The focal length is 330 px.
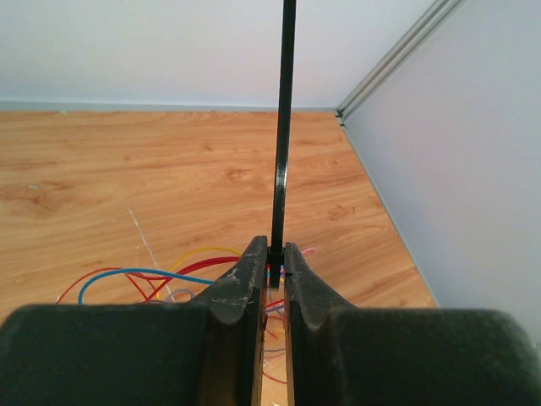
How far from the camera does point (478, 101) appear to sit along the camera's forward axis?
67.2 centimetres

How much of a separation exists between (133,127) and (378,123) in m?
0.599

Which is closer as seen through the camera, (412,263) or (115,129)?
(115,129)

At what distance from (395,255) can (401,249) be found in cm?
3.1

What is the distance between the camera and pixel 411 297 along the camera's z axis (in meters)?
0.711

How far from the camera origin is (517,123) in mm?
624

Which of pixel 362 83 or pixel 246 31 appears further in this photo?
pixel 362 83

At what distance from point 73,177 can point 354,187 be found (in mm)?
576

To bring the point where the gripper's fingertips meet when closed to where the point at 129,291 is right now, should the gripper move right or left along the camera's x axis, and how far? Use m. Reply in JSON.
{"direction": "left", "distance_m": 0.201}

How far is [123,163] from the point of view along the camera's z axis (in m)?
0.534

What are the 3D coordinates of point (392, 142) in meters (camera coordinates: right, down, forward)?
(0.299, -0.162, 0.842)

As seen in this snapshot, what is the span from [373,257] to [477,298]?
0.262m

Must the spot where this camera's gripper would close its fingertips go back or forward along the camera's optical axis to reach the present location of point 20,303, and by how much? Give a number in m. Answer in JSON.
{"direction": "forward", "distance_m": 0.240}

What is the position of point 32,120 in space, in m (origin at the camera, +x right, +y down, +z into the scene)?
(-0.368, -0.129, 0.494)

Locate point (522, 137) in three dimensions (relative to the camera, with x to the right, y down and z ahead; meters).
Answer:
(0.471, -0.131, 0.622)

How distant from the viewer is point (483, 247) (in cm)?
70.8

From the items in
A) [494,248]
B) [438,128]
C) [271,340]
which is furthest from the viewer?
[438,128]

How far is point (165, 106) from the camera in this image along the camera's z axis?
63.0 cm

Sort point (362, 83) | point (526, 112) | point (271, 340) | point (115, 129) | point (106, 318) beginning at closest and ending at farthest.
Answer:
point (106, 318) < point (271, 340) < point (115, 129) < point (526, 112) < point (362, 83)

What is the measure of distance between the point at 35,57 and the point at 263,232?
0.433m

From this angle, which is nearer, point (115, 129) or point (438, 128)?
point (115, 129)

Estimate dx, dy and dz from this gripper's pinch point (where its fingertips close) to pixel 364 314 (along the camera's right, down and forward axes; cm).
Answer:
(1.0, -0.8, -11.6)

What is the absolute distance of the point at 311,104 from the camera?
86.5 cm

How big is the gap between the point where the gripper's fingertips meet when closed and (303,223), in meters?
0.514

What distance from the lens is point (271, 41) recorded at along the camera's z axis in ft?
1.987

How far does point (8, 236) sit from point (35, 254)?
39 mm

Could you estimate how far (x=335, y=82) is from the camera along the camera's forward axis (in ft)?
2.671
